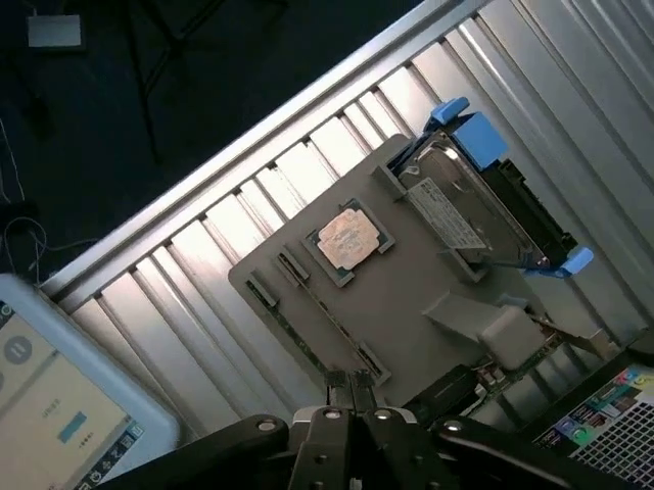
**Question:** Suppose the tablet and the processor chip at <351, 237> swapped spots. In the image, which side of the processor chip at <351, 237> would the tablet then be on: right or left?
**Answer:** right

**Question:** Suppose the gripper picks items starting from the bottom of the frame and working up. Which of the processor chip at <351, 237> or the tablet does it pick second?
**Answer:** the processor chip

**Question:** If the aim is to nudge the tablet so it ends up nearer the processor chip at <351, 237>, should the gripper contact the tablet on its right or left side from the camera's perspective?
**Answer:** left

